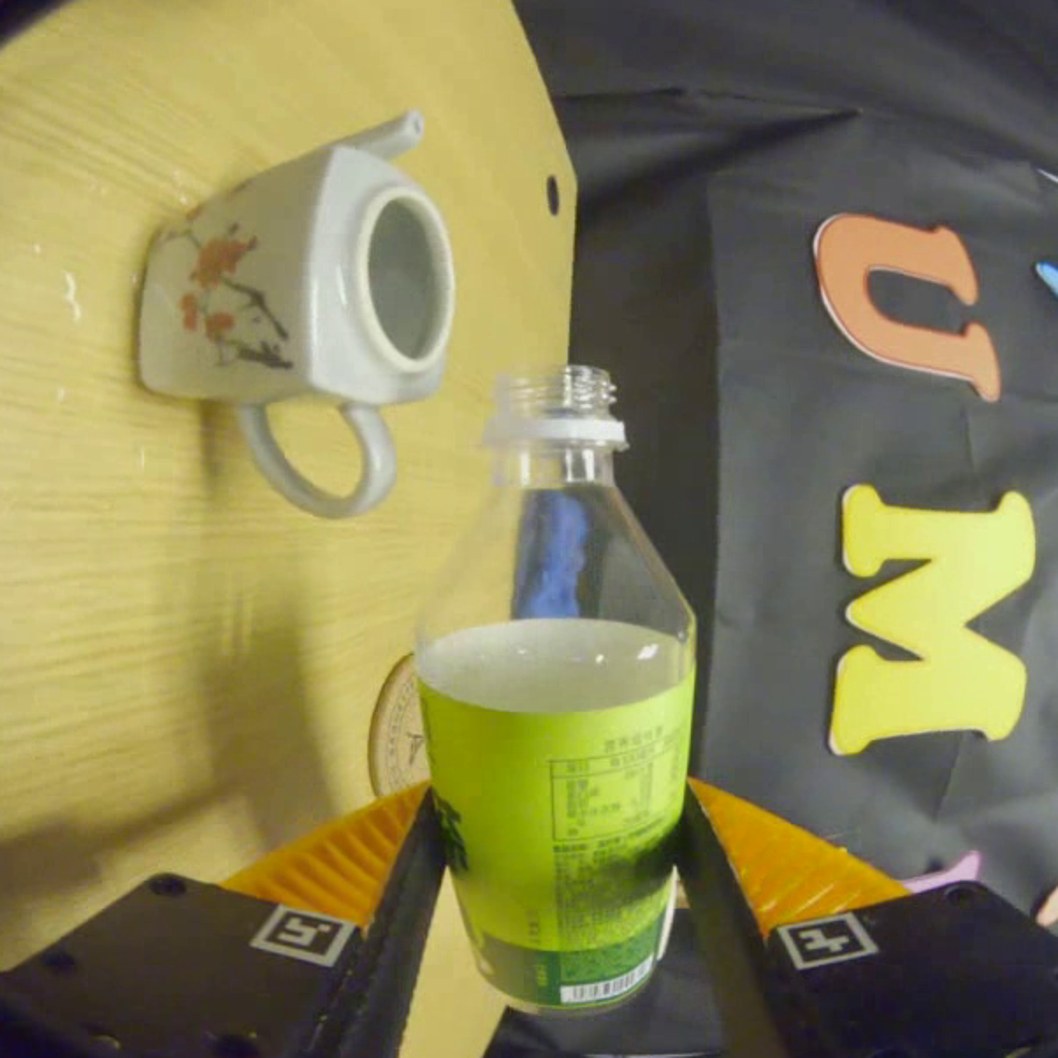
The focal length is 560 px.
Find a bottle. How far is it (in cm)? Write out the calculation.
Location: (554, 623)
Opposite edges: (420, 688), (691, 688)
Size in the image = 691 − 420 = 271 px
Real size ≈ 5.4 cm
Depth = focal length × real size / size in the image = 560 × 5.4 / 271 = 11.2 cm
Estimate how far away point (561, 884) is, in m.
0.10
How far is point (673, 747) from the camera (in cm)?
10.9
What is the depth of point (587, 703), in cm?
9.8
